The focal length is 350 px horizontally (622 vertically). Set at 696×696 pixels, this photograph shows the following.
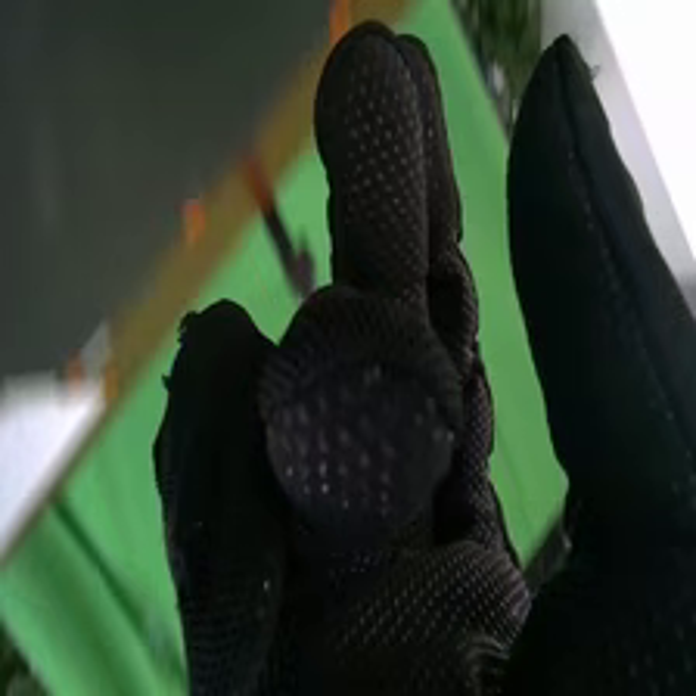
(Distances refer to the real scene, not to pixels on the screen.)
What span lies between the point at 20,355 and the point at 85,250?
0.054 metres

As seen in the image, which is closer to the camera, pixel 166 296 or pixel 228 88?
pixel 228 88

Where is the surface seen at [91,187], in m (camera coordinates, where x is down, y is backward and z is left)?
(-0.044, -0.171, 0.128)

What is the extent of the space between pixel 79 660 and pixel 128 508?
31.0 centimetres

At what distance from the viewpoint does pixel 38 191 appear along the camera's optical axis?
149 mm

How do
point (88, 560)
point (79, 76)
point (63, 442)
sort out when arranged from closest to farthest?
1. point (79, 76)
2. point (63, 442)
3. point (88, 560)

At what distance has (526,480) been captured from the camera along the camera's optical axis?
4.598ft

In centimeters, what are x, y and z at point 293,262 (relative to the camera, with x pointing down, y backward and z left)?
(-5.6, -42.4, 7.0)

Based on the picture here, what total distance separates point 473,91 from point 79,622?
1.754 m

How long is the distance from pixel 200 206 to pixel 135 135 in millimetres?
94

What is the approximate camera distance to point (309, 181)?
119.8 cm

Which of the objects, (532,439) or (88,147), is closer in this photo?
(88,147)

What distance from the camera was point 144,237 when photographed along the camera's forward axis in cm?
23.1

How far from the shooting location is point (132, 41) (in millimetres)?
149

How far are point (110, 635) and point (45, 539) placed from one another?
0.281 metres

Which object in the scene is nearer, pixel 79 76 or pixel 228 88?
pixel 79 76

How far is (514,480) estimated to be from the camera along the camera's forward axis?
139.5cm

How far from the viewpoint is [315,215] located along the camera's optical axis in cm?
120.4

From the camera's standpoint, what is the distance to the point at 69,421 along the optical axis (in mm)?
295

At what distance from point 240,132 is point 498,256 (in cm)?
127.2

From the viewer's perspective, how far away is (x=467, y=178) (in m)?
1.322

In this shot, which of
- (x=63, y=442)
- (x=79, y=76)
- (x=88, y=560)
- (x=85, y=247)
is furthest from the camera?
(x=88, y=560)

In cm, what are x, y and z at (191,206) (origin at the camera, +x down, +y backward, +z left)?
(-5.8, -25.7, 11.8)
